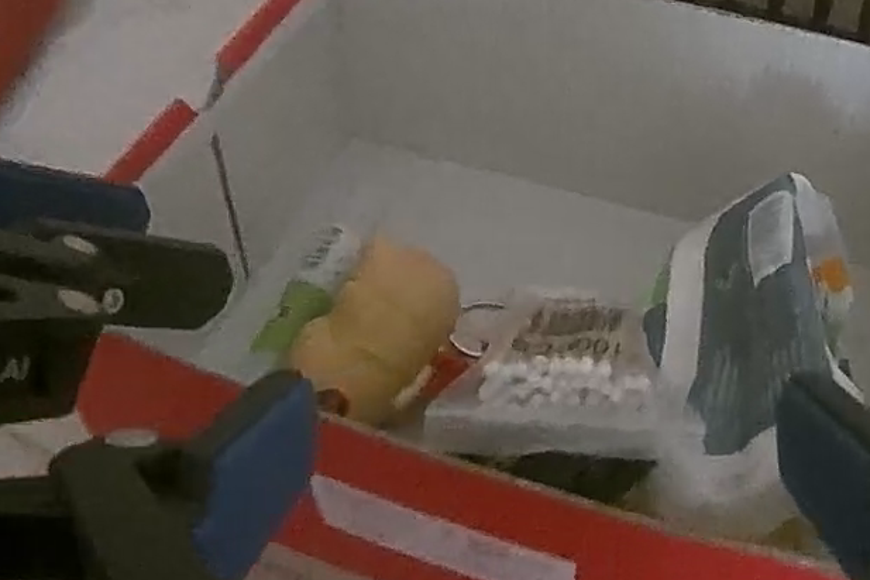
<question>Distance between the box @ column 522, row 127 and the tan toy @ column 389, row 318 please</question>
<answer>12 cm</answer>
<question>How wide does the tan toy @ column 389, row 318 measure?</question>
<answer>4 cm</answer>
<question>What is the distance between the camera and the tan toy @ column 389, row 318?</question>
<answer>35 cm</answer>
